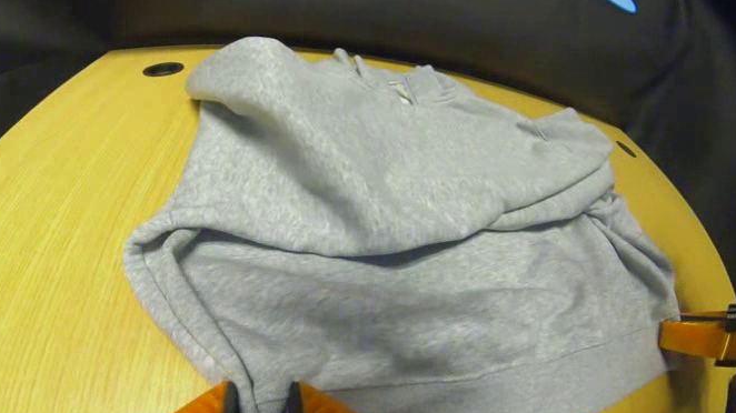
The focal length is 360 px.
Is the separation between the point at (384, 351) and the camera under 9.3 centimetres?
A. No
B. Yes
A
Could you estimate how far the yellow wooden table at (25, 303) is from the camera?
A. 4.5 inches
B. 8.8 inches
A
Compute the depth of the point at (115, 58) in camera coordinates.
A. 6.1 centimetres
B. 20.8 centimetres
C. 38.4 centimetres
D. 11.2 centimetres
C
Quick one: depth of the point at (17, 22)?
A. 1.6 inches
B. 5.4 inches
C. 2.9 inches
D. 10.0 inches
D
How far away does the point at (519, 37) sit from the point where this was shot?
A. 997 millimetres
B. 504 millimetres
B
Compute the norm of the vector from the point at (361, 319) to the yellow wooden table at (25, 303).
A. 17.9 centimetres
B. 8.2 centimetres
A
